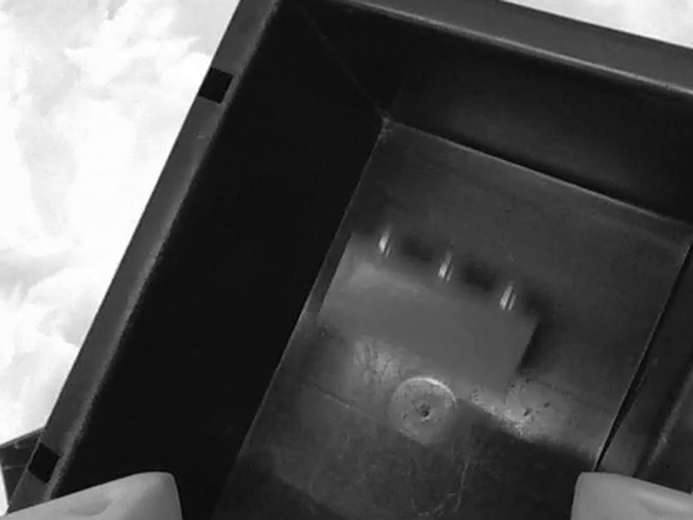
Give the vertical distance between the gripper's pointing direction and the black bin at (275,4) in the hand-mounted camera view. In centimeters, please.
The up/down offset of the black bin at (275,4) from the tool axis, in the end effector's frame, is 6.1 cm up.
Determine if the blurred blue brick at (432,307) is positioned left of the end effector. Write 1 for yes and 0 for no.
0
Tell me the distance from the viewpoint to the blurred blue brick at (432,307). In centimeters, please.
The range from the camera to the blurred blue brick at (432,307) is 17.2 cm.
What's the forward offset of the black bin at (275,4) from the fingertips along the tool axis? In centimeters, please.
The black bin at (275,4) lies ahead of the gripper tips, along the gripper axis, by 8.2 cm.
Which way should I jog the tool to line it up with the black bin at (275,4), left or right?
To grasp the black bin at (275,4), the jaws have to slide left.
